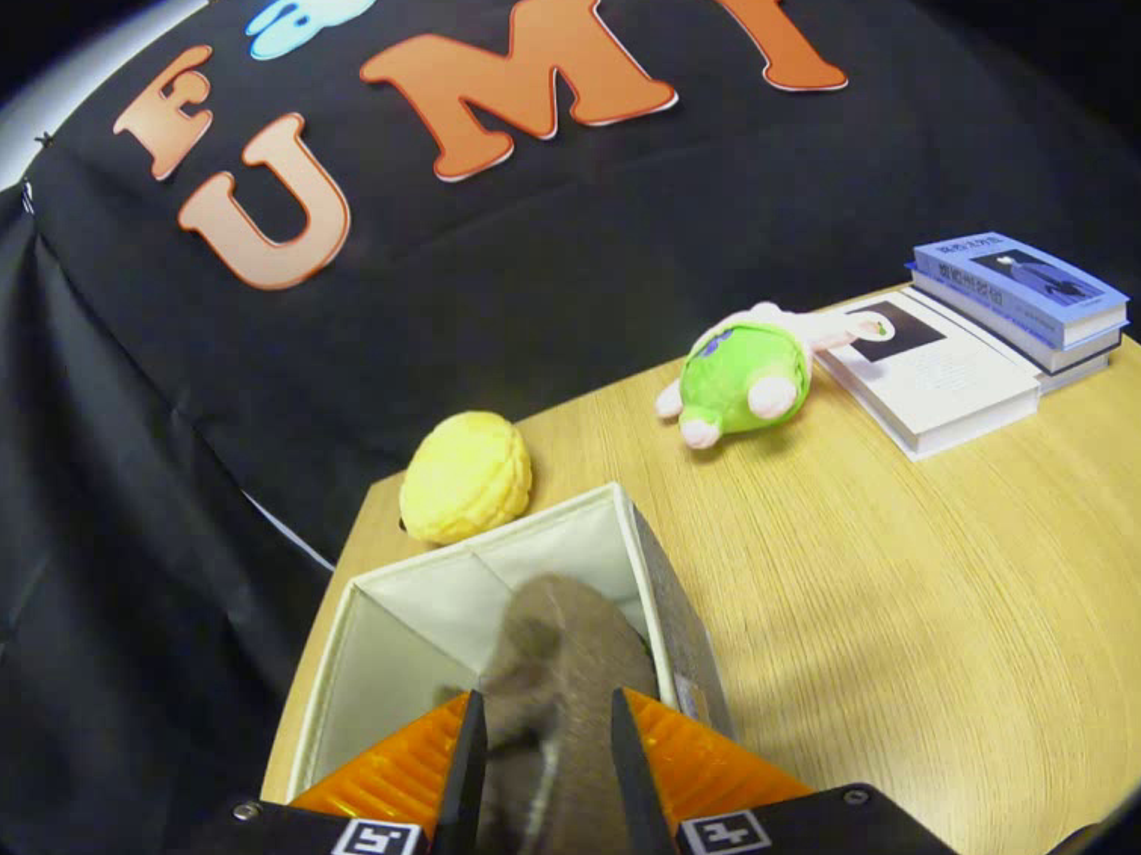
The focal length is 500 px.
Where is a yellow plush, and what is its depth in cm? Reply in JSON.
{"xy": [464, 484], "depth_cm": 49.7}
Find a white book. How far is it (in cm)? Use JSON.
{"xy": [942, 381], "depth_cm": 33.8}
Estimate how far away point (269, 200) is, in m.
0.541
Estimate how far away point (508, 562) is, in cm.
28.2
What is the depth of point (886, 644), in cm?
25.6
